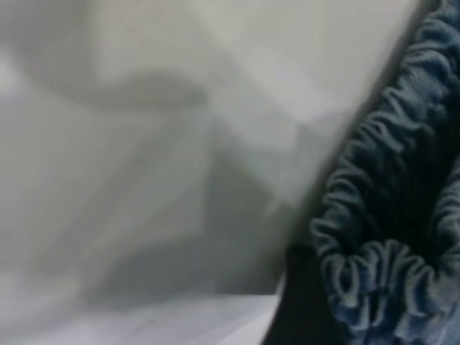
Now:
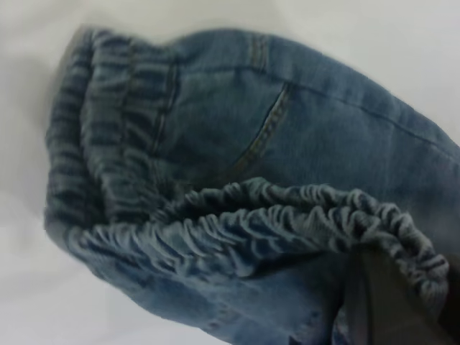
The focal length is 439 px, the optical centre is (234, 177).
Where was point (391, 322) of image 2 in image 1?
on the gripper
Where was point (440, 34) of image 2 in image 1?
out of view
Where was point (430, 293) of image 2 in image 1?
on the gripper
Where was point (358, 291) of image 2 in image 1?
on the gripper
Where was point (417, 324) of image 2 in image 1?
on the gripper
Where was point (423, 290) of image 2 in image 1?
on the gripper
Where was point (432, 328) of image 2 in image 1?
on the gripper
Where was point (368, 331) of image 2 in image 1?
on the gripper
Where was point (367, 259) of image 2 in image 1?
on the gripper
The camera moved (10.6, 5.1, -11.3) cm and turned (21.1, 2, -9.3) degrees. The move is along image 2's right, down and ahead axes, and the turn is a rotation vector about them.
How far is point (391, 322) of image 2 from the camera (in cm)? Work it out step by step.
Same point in image 1: it moves with the camera, so can't triangulate
Depth by eye ≈ 8.6 cm
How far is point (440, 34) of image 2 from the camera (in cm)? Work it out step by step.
Same point in image 1: out of view, so can't triangulate
Depth by eye ≈ 38.5 cm
